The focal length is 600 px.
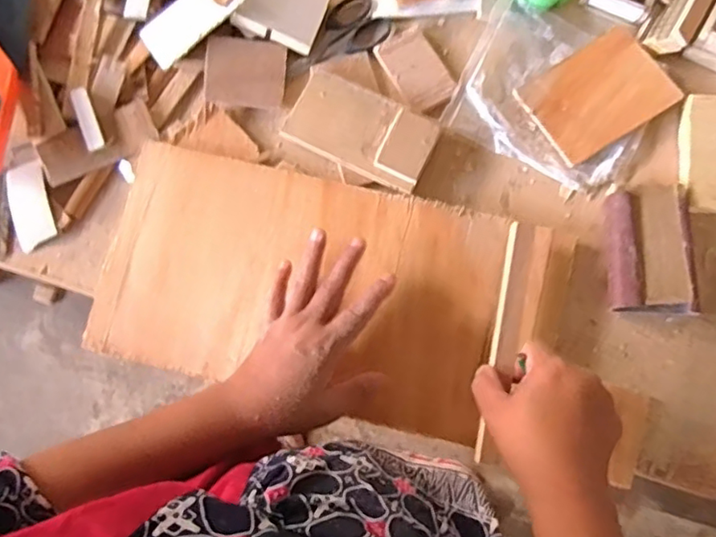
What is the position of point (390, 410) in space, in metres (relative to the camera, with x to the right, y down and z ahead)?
(0.025, 0.116, 0.481)

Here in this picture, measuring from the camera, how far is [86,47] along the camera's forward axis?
53.2 centimetres

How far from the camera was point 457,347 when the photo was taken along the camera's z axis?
49.7 centimetres

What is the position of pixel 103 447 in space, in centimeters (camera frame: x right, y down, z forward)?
(-17.3, 12.1, 38.6)

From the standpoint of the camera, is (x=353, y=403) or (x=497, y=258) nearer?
(x=353, y=403)

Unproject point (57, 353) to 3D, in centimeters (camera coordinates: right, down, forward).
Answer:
(-65.1, 18.5, 123.6)

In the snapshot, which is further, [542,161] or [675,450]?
[542,161]

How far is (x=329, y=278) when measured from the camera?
1.520 ft

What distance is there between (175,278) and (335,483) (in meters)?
0.237

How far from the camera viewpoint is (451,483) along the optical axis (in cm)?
41.2

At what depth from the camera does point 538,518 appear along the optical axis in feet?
1.205

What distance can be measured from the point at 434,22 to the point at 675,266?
303mm

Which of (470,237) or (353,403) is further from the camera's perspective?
(470,237)

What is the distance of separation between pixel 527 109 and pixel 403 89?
11.2 cm

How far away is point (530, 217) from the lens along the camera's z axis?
1.754 feet

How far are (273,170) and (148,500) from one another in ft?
1.052

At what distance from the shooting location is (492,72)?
55.6 cm

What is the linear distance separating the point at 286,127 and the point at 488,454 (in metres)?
0.322

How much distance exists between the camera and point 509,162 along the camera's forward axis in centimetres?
54.4

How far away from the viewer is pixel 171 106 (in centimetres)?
54.3

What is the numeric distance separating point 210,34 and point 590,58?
1.111 feet
